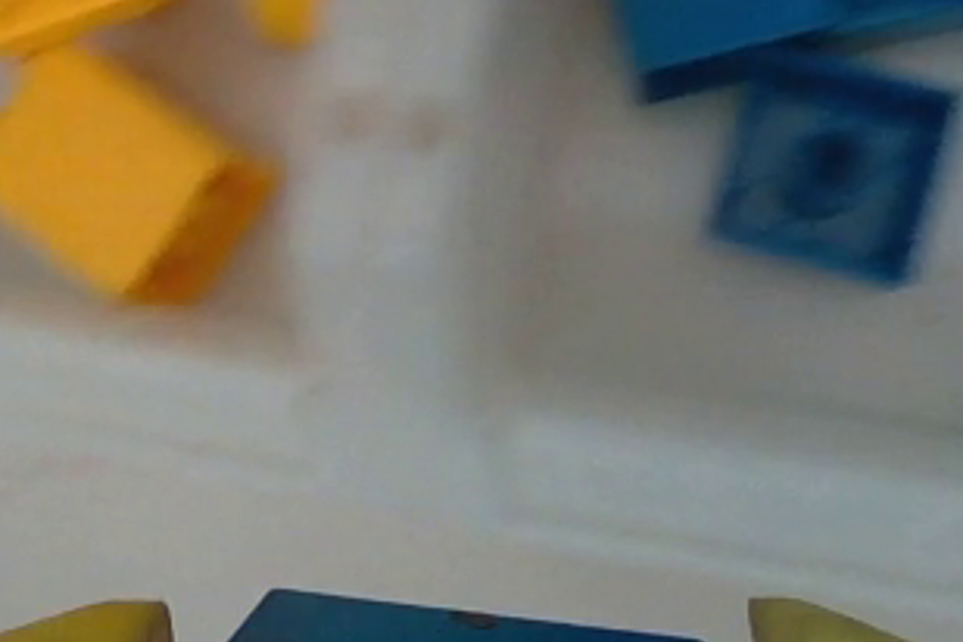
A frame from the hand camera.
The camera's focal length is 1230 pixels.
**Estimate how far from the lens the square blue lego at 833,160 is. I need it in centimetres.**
19.3cm

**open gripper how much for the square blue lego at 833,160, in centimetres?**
3.1cm

